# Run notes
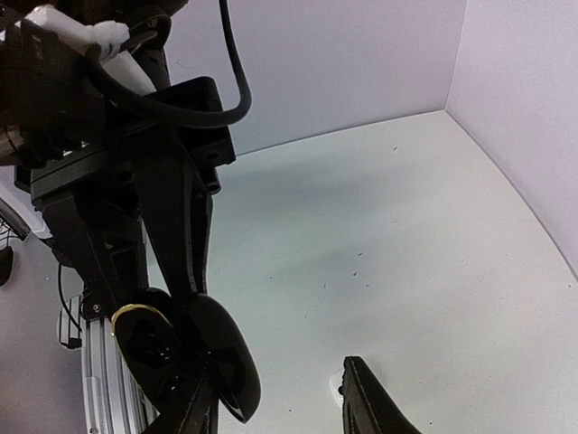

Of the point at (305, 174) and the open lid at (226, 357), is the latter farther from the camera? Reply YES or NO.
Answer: NO
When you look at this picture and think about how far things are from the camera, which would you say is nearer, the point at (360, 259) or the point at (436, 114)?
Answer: point at (360, 259)
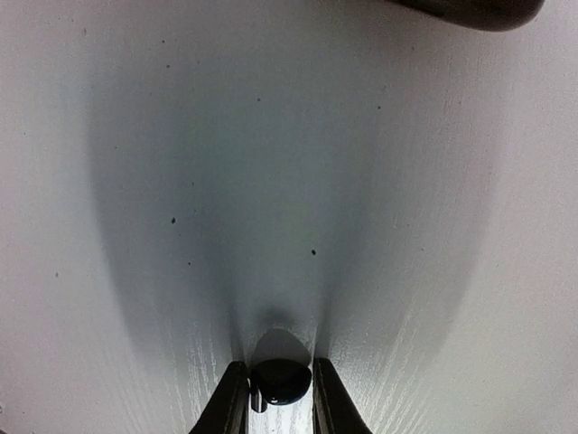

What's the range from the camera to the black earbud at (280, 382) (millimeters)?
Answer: 90
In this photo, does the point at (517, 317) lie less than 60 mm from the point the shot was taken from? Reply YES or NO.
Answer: NO
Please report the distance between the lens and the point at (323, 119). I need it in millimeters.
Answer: 65
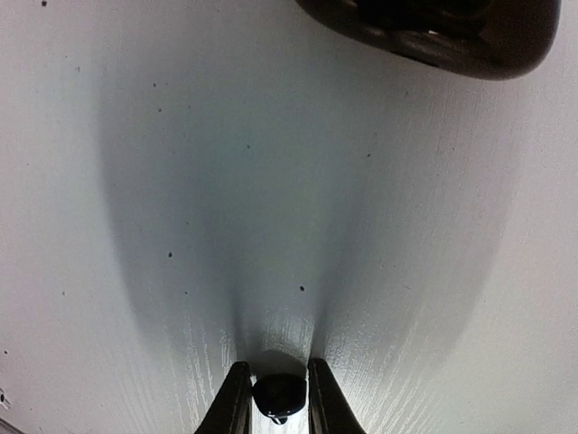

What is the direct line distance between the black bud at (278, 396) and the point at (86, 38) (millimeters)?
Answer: 119
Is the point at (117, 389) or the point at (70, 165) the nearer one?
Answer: point at (70, 165)
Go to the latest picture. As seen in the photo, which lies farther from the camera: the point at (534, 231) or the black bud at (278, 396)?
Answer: black bud at (278, 396)
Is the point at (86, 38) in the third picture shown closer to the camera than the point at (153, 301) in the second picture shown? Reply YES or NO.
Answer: YES
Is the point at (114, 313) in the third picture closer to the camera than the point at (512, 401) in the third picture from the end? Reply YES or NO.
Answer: YES
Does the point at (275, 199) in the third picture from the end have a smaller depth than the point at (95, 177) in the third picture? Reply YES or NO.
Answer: NO
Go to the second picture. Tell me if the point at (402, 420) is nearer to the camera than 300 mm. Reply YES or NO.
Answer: YES
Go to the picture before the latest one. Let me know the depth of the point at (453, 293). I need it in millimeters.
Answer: 81
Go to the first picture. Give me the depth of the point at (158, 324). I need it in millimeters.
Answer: 95
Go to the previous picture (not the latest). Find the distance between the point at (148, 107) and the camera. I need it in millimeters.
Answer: 65
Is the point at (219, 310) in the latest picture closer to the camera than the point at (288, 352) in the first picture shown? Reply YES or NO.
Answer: YES
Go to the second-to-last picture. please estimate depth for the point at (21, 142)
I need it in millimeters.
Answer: 69
